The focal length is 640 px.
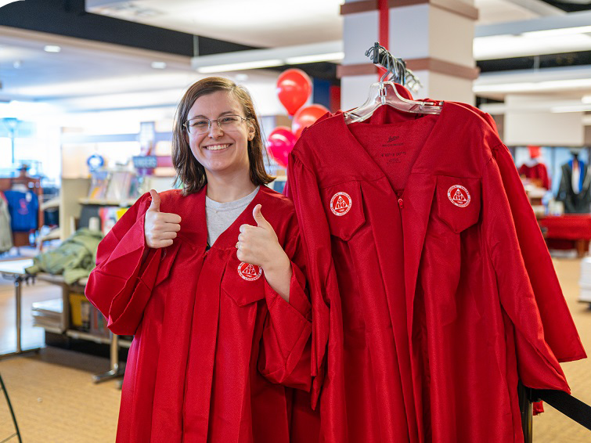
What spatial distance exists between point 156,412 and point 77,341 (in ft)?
15.1

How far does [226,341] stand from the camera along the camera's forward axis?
67.7 inches

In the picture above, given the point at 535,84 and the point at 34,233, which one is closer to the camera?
the point at 535,84

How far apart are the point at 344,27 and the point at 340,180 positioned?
2.79 m

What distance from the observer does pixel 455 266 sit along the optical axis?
5.57ft

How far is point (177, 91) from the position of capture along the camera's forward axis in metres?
14.9

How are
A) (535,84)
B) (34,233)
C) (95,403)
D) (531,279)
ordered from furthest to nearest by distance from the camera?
1. (34,233)
2. (535,84)
3. (95,403)
4. (531,279)

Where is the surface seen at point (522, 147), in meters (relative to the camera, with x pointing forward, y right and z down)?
(17.74, 6.32, -2.06)

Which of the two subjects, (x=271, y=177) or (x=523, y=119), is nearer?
(x=271, y=177)

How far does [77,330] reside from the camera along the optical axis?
18.2 feet

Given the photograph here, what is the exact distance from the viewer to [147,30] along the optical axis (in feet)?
31.5

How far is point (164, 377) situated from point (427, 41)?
3.12 meters

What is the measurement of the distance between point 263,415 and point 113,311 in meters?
0.50

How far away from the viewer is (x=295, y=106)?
22.2ft

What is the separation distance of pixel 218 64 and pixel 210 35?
1.52m

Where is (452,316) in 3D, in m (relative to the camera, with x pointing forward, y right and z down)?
(1.69, 0.41, 0.25)

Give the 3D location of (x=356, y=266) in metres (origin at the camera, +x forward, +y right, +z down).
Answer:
(1.78, 0.17, 0.13)

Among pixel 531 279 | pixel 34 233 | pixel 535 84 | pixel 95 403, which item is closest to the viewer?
pixel 531 279

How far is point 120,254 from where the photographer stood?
1.79m

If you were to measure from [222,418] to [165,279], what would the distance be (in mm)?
417

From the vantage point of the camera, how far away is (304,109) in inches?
248

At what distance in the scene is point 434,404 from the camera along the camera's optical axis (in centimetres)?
167
